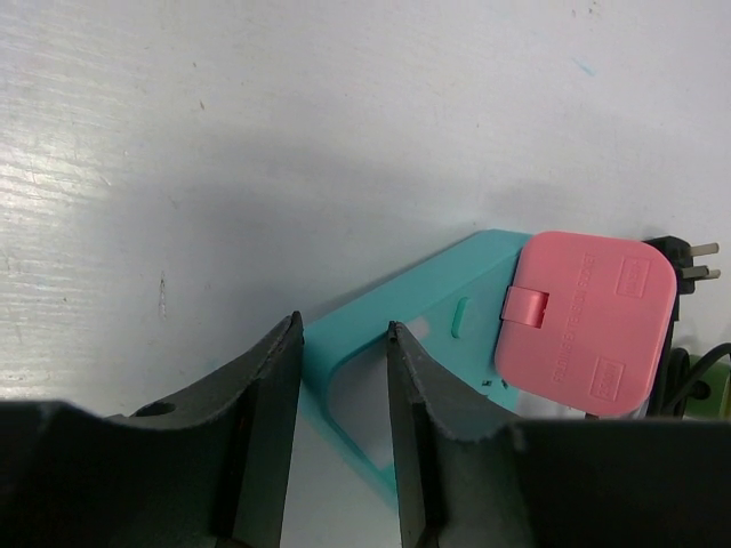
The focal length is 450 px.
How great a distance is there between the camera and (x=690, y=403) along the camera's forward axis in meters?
0.32

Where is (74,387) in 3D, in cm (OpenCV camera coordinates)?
(-9.9, 3.8, 15.1)

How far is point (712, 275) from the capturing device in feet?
0.88

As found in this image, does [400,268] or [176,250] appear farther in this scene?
[400,268]

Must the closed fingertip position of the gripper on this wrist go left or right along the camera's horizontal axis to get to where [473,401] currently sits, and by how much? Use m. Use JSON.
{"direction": "right", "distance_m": 0.026}

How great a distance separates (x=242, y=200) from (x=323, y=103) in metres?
0.05

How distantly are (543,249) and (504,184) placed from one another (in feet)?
0.19

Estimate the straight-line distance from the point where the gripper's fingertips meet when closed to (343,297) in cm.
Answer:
4.5

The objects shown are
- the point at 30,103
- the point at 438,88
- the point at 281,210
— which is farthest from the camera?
the point at 438,88

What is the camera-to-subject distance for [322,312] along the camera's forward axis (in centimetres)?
19.0

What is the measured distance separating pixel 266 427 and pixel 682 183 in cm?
32.9

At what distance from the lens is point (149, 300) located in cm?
15.8

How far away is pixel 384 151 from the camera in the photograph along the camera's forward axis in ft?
0.64

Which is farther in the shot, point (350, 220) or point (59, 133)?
point (350, 220)

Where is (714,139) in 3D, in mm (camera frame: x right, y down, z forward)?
(248, -97, 312)

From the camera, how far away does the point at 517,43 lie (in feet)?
0.72

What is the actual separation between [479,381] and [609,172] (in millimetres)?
164

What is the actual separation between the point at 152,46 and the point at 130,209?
0.182 feet

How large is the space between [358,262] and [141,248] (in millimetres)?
85

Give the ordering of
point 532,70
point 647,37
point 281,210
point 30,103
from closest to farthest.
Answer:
point 30,103 < point 281,210 < point 532,70 < point 647,37

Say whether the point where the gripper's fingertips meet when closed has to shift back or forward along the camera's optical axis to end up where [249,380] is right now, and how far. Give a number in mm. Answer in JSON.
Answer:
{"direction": "back", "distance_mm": 58}

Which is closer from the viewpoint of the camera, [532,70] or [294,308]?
[294,308]

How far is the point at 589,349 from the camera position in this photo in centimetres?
16.1

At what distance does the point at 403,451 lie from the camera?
91 millimetres

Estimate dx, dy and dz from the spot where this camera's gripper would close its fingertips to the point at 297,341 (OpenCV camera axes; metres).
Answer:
(-0.014, 0.002, -0.015)

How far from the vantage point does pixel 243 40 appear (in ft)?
0.53

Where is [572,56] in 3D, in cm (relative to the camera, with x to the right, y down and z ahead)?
(11.3, -11.9, 23.9)
